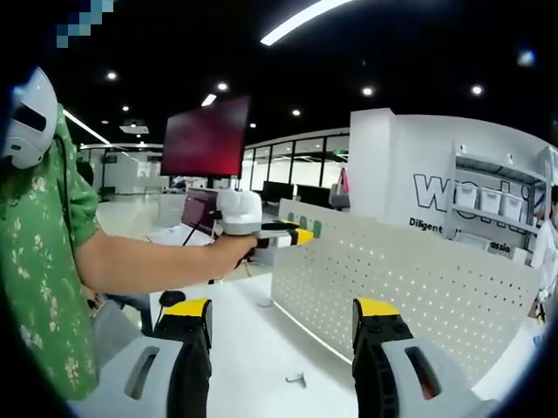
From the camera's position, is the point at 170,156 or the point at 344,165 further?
the point at 344,165

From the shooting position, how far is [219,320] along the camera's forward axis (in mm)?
479

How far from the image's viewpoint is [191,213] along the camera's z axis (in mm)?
935

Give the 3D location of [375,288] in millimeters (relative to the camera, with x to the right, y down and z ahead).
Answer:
(190, 149, 320)

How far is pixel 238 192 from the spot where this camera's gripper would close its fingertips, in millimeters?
197

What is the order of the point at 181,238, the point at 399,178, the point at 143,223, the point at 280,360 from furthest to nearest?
the point at 143,223 > the point at 399,178 > the point at 181,238 > the point at 280,360

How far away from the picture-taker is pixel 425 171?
1.924 m

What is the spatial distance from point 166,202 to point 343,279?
3895 mm

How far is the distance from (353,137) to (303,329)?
112.10 inches

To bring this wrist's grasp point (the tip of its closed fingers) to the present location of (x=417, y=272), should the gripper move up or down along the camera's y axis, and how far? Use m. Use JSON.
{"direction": "down", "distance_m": 0.045}

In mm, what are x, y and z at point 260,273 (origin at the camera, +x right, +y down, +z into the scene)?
(-283, 762, 2325)

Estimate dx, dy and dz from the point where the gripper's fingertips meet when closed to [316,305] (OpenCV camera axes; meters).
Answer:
(0.081, 0.186, 0.323)

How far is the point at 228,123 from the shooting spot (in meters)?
0.656

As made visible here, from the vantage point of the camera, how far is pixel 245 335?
43.4 centimetres

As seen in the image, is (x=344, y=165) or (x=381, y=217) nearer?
(x=381, y=217)

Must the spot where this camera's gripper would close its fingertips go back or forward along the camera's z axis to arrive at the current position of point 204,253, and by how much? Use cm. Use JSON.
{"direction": "forward", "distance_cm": 14.4}

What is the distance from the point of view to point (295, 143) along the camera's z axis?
473.8 cm

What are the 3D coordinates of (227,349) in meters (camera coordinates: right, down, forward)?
(-0.139, 0.346, 0.369)

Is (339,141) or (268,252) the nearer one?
(268,252)

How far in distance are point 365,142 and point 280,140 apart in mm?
3229

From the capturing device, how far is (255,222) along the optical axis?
305 millimetres

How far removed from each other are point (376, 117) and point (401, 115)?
0.462m

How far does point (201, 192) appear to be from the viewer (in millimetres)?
907

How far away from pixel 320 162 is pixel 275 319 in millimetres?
4030

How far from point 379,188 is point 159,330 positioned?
271.1cm

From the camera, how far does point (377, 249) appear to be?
0.323 metres

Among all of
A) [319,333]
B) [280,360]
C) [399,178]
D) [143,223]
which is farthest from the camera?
[143,223]
